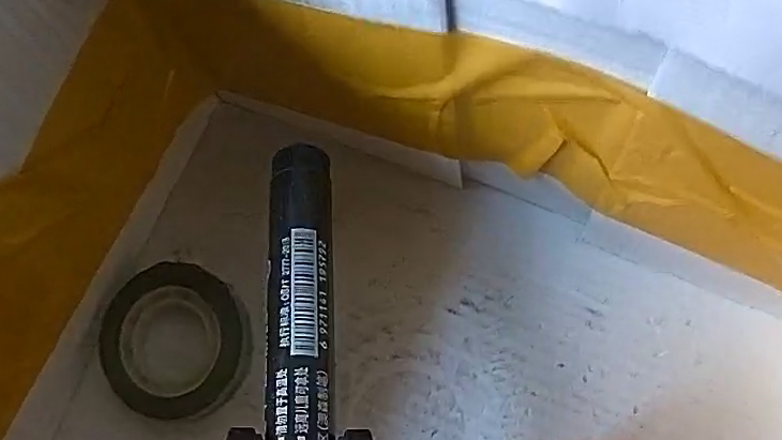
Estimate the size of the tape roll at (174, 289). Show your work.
Actual size ≈ 4.8 cm
Opposite edges: (173, 261), (173, 419)
Apparent size = 419 − 261 = 158 px
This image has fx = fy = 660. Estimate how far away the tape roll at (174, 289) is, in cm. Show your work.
Depth = focal length × actual size ÷ apparent size = 660 × 4.8 ÷ 158 = 20.1 cm
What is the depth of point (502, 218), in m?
0.188
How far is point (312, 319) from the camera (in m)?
0.129
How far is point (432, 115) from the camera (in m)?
0.155
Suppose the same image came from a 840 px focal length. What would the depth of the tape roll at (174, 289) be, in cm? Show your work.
Depth = focal length × actual size ÷ apparent size = 840 × 4.8 ÷ 158 = 25.5 cm
